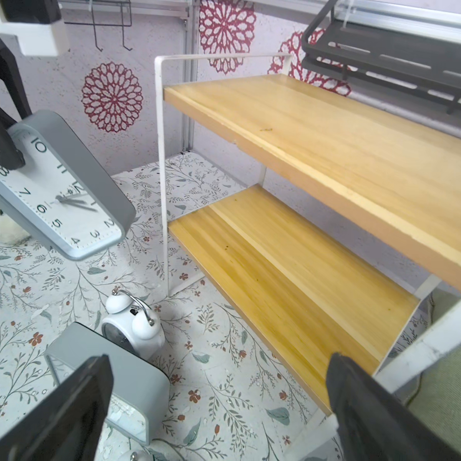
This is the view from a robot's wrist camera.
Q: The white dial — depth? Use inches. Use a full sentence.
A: The white dial has a depth from the camera of 10.5 inches.
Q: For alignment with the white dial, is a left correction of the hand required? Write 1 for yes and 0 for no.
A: 1
